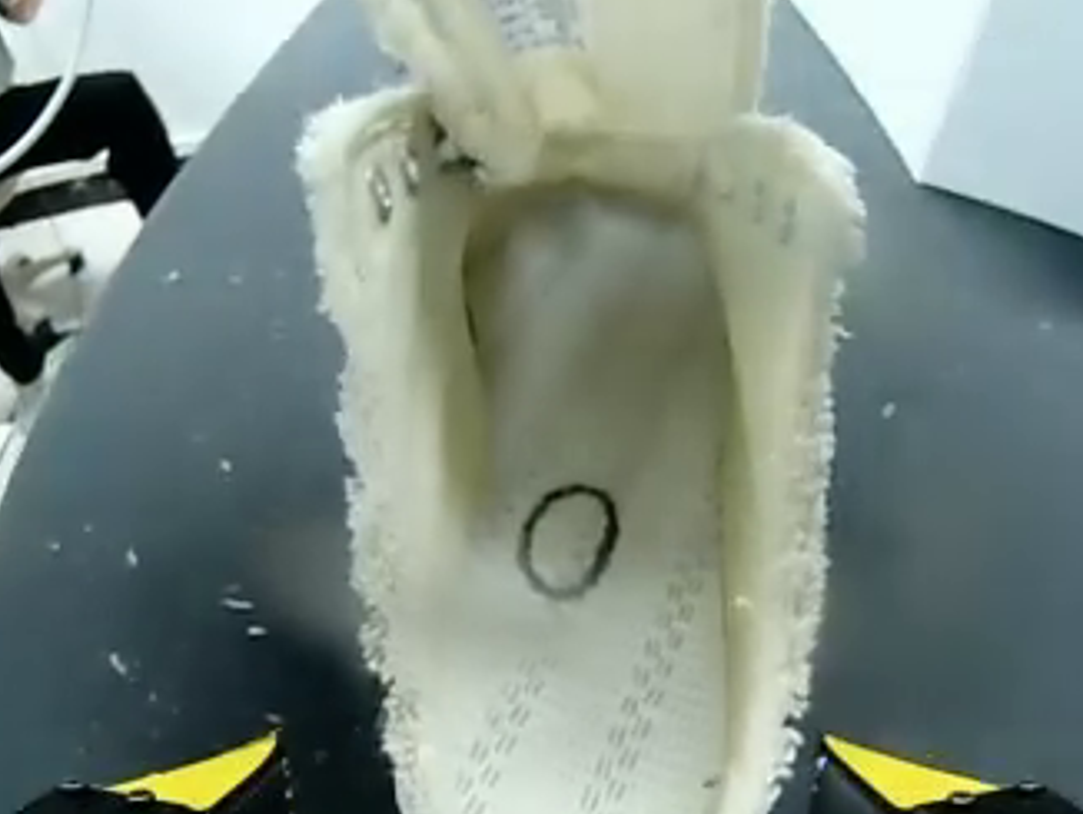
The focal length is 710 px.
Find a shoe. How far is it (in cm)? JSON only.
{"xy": [579, 260], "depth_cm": 22.6}
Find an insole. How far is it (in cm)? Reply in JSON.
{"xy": [573, 709], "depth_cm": 14.4}
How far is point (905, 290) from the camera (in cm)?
24.7
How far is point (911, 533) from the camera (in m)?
0.19
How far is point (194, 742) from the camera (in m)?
0.14
